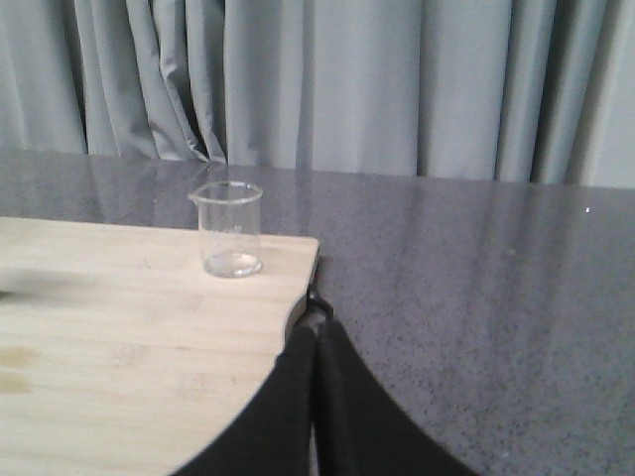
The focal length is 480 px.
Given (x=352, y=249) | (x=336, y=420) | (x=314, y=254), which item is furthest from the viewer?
(x=352, y=249)

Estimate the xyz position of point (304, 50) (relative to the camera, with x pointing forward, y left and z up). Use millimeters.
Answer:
(723, 25, 263)

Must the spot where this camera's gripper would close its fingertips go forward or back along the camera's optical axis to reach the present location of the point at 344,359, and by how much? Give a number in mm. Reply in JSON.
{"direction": "back", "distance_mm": 22}

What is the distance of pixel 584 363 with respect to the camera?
0.986ft

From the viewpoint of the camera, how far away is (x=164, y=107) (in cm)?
73.7

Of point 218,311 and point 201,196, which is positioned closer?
point 218,311

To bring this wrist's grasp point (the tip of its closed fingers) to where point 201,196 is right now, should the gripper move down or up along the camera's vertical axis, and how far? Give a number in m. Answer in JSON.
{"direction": "up", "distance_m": 0.054}

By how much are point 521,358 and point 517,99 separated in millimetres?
479

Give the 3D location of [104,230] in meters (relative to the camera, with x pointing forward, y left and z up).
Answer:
(0.434, 0.192, -0.003)

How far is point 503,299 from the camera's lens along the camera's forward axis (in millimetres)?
373

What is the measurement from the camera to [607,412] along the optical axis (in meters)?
0.260

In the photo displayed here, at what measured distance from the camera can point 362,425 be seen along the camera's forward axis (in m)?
0.074

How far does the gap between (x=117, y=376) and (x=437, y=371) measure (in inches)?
6.93

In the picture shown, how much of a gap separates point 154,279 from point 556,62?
0.609 m

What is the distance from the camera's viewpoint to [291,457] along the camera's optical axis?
0.065 meters

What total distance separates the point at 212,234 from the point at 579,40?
1.882 feet

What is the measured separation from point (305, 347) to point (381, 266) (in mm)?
328

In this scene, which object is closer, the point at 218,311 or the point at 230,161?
the point at 218,311

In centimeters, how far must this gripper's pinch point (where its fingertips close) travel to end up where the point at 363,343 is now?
20.0

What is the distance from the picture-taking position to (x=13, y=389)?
237mm

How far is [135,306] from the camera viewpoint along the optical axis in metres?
0.312

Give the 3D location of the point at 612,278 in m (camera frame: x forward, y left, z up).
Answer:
(0.415, -0.247, -0.043)

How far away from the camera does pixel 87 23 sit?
27.82 inches

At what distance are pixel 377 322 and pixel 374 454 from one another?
27.4 centimetres

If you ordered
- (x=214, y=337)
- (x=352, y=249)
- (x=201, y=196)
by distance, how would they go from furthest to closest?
(x=352, y=249), (x=201, y=196), (x=214, y=337)

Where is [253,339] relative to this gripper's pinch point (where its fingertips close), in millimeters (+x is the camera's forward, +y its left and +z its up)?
(162, 40, -33)

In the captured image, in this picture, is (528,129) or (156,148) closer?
(528,129)
